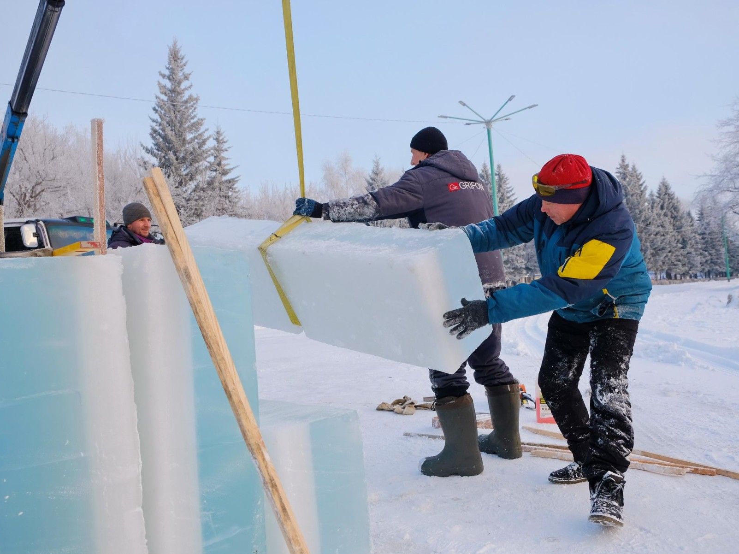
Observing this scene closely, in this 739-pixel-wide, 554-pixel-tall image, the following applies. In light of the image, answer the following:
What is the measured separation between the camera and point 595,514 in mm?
2107

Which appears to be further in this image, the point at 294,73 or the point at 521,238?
the point at 521,238

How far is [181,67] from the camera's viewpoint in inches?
1149

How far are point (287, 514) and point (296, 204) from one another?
1.48 m

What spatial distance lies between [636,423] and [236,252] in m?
3.14

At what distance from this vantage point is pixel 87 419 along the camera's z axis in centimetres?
139

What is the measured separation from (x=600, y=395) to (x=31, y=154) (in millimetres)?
26629

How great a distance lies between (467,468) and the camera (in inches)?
111

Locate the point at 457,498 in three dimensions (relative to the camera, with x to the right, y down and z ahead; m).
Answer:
(0.39, 1.00, 2.52)

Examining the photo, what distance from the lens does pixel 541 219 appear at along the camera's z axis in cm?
258

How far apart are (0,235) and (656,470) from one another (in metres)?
3.18

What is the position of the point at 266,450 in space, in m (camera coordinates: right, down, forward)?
(-0.26, 0.44, 1.45)

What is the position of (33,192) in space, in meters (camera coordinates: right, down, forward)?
(-13.87, -3.49, 23.35)

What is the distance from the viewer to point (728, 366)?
20.0ft

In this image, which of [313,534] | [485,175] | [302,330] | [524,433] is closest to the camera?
[313,534]

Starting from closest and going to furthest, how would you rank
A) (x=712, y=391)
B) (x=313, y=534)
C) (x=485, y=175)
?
(x=313, y=534), (x=712, y=391), (x=485, y=175)

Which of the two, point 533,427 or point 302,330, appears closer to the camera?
point 302,330

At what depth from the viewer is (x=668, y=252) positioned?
49.8 m

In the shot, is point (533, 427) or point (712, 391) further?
point (712, 391)

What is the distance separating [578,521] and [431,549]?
657mm

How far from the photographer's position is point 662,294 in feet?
78.1

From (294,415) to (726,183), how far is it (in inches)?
1146

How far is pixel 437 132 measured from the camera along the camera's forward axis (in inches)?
125
